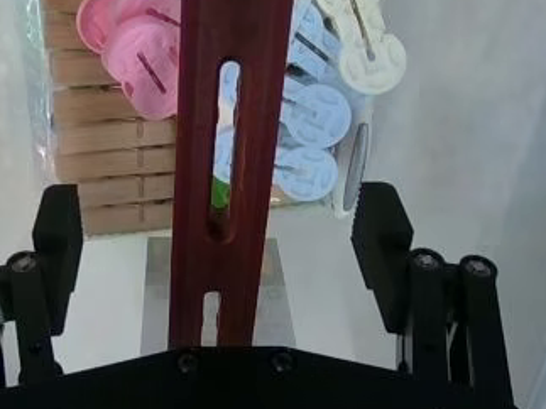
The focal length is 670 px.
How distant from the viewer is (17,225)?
1.059 feet

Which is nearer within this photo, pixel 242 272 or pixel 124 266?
pixel 242 272

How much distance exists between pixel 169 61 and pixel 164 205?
0.085 meters

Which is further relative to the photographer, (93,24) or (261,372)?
(93,24)

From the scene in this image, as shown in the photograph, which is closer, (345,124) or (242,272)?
(242,272)

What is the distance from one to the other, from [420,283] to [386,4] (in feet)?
0.540

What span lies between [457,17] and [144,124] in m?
0.143

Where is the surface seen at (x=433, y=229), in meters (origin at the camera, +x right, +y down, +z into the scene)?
(0.081, 0.012, 0.359)

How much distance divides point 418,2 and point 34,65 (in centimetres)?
16.7

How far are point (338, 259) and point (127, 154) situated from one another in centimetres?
12.6

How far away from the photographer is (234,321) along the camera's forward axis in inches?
6.21

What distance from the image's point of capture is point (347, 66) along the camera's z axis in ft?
0.863

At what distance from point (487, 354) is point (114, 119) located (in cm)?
18.3

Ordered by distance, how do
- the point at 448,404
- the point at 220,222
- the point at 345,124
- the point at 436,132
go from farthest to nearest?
1. the point at 436,132
2. the point at 345,124
3. the point at 220,222
4. the point at 448,404

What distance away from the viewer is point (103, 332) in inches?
14.23

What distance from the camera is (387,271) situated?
165mm

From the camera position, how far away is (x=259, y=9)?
119 millimetres

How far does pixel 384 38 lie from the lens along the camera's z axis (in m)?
0.262

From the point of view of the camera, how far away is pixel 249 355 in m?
0.126

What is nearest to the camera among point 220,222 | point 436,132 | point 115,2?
point 220,222

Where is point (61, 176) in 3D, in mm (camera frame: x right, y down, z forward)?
(-94, -12, 287)

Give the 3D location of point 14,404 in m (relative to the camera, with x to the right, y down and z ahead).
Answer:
(-0.044, 0.034, 0.112)

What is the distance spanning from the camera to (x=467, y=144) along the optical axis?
1.094 ft
